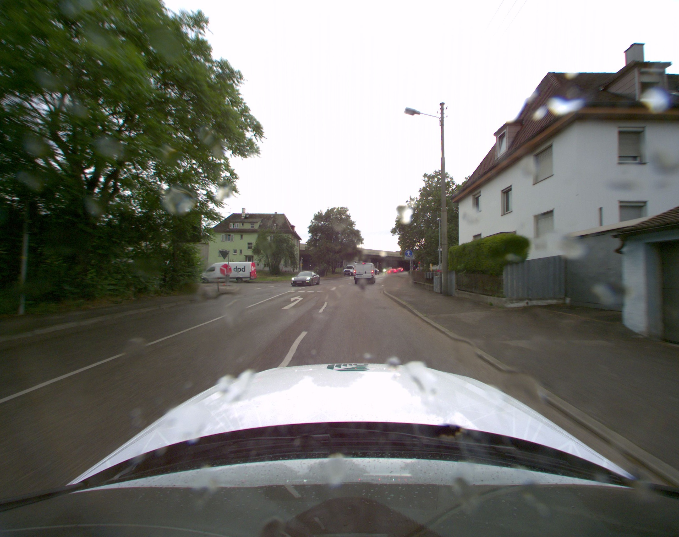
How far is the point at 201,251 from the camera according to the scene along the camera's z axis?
14.4 meters

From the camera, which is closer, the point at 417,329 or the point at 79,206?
the point at 417,329

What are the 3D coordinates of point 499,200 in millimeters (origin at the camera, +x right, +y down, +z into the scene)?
(8966, -3751, 14623)

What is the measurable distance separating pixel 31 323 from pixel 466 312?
12263mm

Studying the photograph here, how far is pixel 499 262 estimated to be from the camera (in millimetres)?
8711

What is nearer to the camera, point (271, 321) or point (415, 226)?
point (271, 321)

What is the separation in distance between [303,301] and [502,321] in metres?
8.70

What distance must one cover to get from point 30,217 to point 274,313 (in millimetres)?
8877

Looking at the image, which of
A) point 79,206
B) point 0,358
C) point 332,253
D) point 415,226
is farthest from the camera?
point 332,253

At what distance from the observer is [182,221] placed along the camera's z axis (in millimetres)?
12488

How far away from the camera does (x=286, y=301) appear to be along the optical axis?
42.6 ft

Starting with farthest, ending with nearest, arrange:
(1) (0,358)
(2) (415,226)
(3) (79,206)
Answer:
1. (2) (415,226)
2. (3) (79,206)
3. (1) (0,358)

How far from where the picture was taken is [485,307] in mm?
8751

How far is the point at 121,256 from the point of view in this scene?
9.70 meters

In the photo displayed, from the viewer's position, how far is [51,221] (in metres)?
8.62

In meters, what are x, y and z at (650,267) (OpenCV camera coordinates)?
(6.57, 0.00, 5.46)

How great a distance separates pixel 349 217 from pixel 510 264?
149ft

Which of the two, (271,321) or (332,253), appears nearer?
(271,321)

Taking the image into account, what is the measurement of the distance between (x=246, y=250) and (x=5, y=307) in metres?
43.0

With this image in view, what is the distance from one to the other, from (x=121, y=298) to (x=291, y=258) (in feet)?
103

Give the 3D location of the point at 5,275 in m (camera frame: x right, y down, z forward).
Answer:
(-10.75, 0.26, 8.07)

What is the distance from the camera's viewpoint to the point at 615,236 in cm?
577

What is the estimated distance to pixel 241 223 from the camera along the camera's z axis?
49.2 meters
